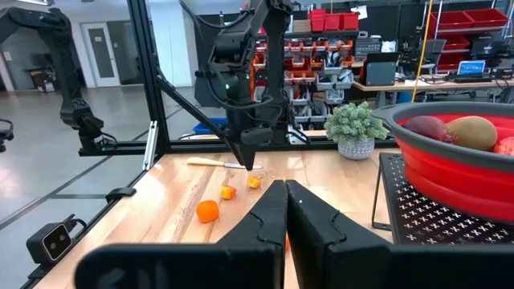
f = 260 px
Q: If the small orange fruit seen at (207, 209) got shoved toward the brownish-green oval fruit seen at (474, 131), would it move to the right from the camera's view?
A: Yes
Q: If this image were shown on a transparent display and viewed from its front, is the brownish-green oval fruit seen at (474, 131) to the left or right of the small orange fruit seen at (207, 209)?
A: Right
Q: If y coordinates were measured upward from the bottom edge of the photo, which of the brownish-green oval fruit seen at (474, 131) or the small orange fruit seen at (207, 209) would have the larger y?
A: The brownish-green oval fruit
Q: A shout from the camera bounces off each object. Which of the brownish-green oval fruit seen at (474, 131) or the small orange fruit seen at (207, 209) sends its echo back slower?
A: The small orange fruit
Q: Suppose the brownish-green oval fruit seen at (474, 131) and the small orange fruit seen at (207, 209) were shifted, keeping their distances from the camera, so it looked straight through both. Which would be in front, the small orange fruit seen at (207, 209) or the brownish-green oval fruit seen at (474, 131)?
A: The brownish-green oval fruit
